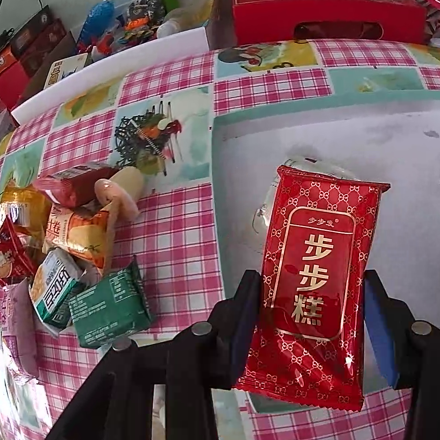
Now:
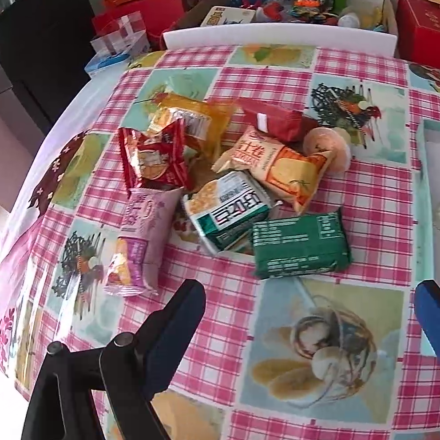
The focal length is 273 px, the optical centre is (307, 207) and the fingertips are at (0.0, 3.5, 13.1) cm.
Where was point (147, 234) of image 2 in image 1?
[13, 330]
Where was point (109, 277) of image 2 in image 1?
[12, 371]
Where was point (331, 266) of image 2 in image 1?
[133, 327]
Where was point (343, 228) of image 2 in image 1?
[139, 283]
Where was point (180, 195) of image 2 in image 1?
[26, 285]
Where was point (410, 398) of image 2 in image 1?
out of view
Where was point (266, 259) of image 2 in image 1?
[83, 334]
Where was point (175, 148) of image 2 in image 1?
[14, 242]
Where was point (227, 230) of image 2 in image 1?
[56, 311]
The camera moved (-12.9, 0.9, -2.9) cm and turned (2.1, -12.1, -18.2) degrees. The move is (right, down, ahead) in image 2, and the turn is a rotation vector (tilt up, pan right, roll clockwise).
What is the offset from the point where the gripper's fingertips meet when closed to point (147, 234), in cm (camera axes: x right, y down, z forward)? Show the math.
In image 1: (13, 330)
Lens distortion: too large to triangulate
Depth ≈ 19.3 cm
Right of the camera ≈ -13.0 cm
Down from the camera ≈ 2.2 cm
Offset = (right, down, depth) − fingertips = (-13.0, 2.2, 19.3) − (0.0, 3.5, 13.1) = (-13.0, -1.3, 6.2) cm
Between the fingers? no
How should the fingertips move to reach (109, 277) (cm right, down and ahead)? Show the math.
In image 1: (12, 371)
Lens distortion: too large to triangulate
Depth ≈ 18.5 cm
Right of the camera ≈ -17.1 cm
Down from the camera ≈ 6.1 cm
Offset = (right, down, depth) − fingertips = (-17.1, 6.1, 18.5) − (0.0, 3.5, 13.1) = (-17.1, 2.6, 5.4) cm
Between the fingers? no
